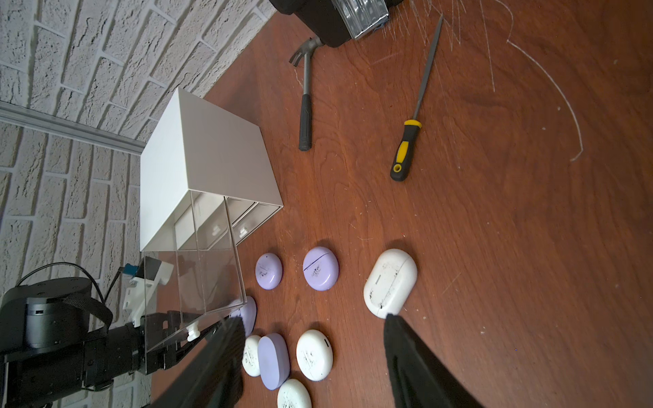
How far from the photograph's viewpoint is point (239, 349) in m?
0.092

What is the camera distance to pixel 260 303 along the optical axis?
36.2cm

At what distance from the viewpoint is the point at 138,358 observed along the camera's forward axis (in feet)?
1.058

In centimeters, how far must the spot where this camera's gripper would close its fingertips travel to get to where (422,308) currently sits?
16.9

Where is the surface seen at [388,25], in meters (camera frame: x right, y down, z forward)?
(0.092, -0.203, 0.286)

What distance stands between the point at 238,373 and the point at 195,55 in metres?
0.652

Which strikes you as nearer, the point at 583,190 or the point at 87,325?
the point at 583,190

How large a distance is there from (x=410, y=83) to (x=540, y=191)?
0.158 m

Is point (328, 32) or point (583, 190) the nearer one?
point (583, 190)

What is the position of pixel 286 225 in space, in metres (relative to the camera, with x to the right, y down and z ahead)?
(-0.045, 0.036, 0.352)

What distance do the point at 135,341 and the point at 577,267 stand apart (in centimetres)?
49.5

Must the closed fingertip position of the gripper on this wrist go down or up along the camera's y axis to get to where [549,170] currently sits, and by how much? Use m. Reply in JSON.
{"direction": "up", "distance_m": 0.072}

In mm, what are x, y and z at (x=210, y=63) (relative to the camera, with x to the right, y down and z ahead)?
(-262, -317, 572)

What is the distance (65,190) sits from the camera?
619 millimetres

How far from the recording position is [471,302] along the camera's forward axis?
198 millimetres

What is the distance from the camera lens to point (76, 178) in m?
0.642

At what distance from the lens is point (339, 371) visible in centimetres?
26.5

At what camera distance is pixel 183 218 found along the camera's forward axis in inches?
11.24

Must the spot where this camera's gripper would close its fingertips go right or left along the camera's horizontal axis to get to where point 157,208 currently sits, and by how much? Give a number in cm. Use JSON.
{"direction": "left", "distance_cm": 20.9}

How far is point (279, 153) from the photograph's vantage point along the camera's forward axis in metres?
0.385

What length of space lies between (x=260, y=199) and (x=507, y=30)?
1.039ft

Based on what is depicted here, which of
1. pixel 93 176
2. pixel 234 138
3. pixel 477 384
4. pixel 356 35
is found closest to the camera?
pixel 477 384

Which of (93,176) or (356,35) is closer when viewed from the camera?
(356,35)

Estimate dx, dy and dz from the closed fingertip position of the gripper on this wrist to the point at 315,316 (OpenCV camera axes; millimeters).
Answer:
(-1, 90, 201)

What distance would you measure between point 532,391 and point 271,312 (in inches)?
11.32

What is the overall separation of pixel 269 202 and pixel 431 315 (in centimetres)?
23.8

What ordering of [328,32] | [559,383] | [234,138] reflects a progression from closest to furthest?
[559,383], [328,32], [234,138]
